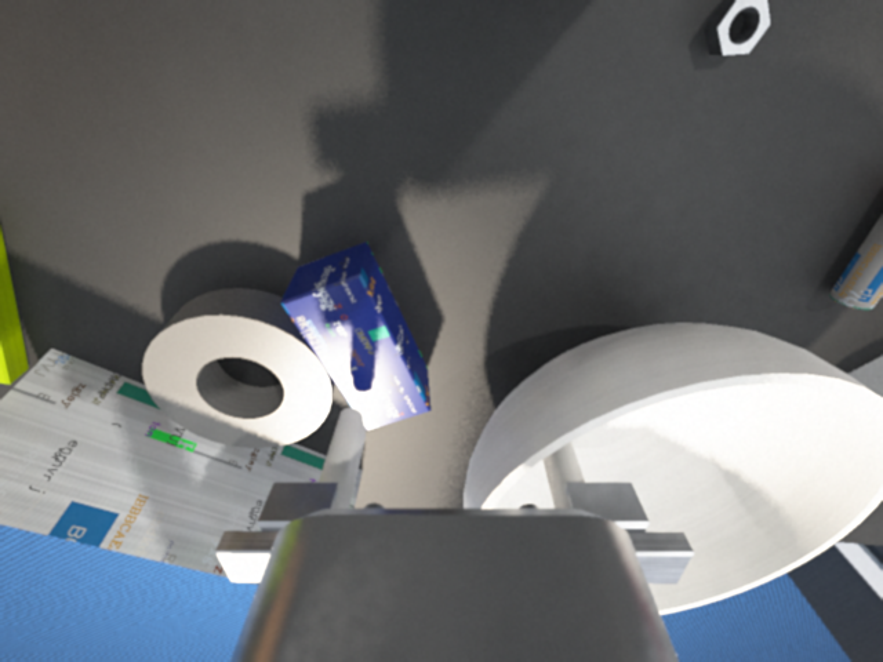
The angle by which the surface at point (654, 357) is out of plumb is 6°.
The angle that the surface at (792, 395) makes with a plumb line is 27°.
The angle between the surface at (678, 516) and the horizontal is 62°.
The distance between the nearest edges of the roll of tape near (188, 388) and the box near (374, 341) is 4 mm.
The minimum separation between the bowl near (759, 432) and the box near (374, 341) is 21 mm.
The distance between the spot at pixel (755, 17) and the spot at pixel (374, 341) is 144 mm.
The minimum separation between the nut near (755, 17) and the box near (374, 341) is 119 mm.
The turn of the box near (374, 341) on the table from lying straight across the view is 71°.
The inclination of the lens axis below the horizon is 55°.
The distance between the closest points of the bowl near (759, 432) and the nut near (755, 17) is 78 mm.
